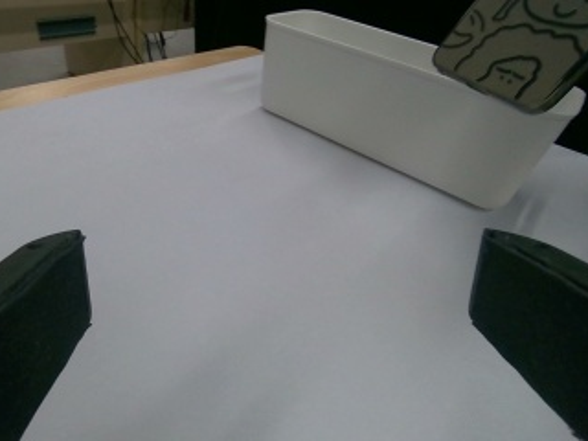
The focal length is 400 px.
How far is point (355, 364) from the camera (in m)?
0.210
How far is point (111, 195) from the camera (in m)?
0.297
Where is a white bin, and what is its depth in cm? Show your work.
Pixel: (355, 83)
Edges: (263, 67), (545, 152)
Size in the image = √((545 − 263)² + (152 − 67)²) = 295 px
Real size ≈ 25.9 cm
Distance from the camera = focal length × real size ÷ size in the image = 400 × 25.9 ÷ 295 = 35.1 cm
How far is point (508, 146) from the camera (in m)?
0.301
